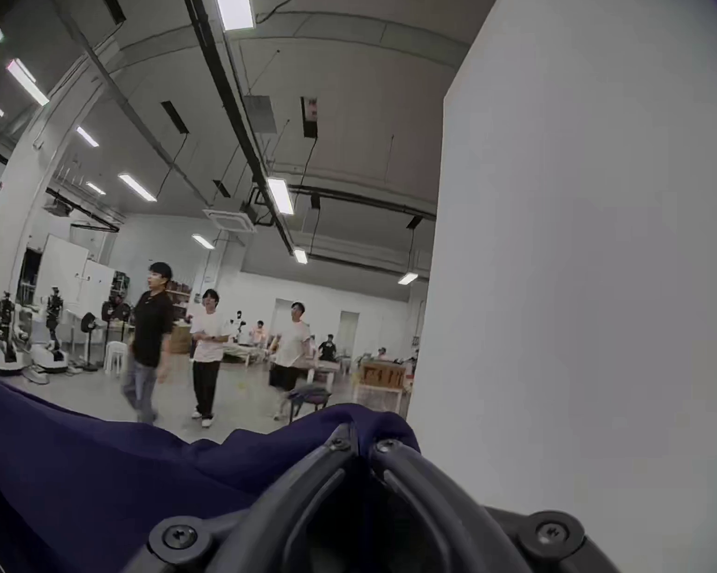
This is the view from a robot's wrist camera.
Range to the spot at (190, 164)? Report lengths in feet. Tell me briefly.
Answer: It's 18.9 ft away.
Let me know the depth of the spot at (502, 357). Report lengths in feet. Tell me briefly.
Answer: 1.8 ft or so.
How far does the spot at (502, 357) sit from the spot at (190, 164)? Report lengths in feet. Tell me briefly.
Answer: Somewhere around 26.1 ft.
